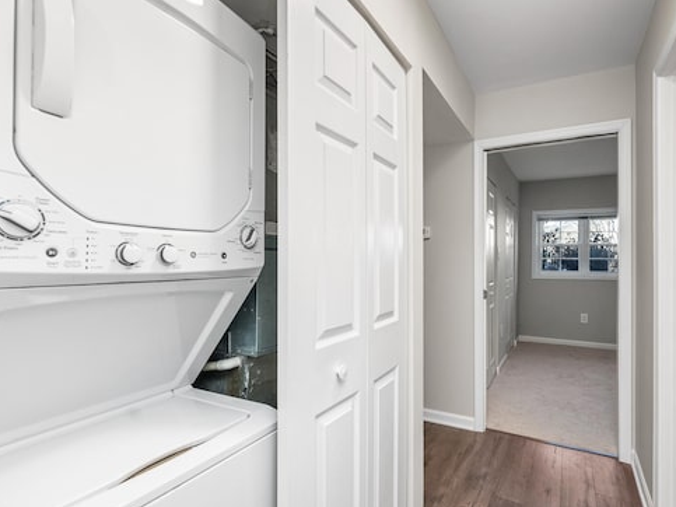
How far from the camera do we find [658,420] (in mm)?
1534

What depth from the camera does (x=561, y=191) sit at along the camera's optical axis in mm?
5333

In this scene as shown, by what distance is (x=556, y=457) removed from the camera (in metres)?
2.26

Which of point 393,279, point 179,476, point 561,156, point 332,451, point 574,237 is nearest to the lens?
point 179,476

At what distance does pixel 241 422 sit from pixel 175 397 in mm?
266

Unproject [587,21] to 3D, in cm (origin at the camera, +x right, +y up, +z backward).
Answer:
(129, 119, -187)

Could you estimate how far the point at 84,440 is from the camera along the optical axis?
2.81ft

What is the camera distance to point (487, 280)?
10.1 feet

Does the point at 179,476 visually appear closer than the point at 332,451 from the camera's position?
Yes

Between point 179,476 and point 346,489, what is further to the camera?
point 346,489

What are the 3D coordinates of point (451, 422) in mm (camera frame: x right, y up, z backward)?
(863, -1275, -2756)

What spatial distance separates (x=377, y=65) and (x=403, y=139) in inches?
12.1

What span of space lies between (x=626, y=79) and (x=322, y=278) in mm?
2489

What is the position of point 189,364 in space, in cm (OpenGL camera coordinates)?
(-42, -32, -113)

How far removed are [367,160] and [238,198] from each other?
1.54 ft

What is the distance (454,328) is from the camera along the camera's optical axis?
277 cm

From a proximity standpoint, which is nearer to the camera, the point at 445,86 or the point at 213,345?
the point at 213,345

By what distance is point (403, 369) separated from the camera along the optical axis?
61.7 inches

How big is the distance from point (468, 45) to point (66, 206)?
2.21 m

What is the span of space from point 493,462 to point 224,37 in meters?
2.55

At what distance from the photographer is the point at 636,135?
6.95 ft

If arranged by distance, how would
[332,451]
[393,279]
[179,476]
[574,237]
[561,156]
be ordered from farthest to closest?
[574,237], [561,156], [393,279], [332,451], [179,476]

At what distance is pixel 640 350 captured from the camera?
1.98 metres
